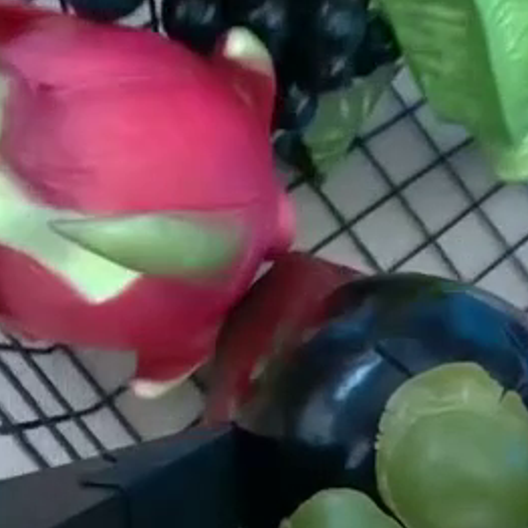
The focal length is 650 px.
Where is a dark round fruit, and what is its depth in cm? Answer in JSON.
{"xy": [194, 23], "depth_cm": 16.7}
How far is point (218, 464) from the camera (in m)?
0.093
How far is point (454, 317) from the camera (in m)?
0.102
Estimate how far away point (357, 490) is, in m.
0.093
